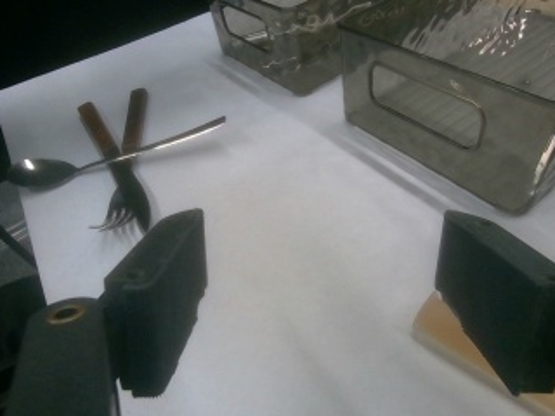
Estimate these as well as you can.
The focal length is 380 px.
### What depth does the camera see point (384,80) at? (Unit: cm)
24.2

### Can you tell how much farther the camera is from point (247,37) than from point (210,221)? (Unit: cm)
10.6

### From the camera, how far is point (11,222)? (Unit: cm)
124.7

